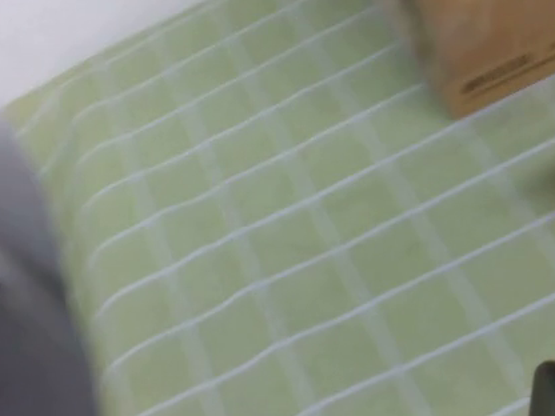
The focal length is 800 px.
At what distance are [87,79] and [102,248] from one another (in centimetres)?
16.0

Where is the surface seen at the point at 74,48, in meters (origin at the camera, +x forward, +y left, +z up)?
(0.628, 0.157, 0.123)

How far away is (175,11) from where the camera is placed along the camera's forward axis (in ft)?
2.045

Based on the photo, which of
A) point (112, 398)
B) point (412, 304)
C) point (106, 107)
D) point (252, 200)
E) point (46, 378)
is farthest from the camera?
point (46, 378)

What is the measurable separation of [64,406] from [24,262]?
308 mm

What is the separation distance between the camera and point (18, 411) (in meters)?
0.970

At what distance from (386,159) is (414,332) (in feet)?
0.374

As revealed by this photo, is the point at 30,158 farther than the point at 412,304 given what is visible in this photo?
Yes

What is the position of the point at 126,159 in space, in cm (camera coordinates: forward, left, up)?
(54.8, 10.3, 3.3)

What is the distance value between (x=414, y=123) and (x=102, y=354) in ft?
0.757

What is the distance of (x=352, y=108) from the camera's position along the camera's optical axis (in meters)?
0.506

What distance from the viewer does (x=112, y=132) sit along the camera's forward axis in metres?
0.568

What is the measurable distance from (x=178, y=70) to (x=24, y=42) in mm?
125

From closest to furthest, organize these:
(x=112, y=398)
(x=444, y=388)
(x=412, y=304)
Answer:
(x=444, y=388), (x=412, y=304), (x=112, y=398)

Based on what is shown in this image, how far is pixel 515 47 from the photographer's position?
1.419 ft

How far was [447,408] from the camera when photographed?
38.1 cm

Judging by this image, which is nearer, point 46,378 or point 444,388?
point 444,388

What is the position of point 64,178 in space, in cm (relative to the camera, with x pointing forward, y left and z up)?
(58.1, 15.2, 2.2)

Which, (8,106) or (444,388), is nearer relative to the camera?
(444,388)

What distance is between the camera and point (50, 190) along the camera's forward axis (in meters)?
0.595

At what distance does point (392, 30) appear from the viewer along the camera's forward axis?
1.739 ft

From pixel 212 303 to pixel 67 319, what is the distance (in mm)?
373

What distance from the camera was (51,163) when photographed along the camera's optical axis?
60.1 cm
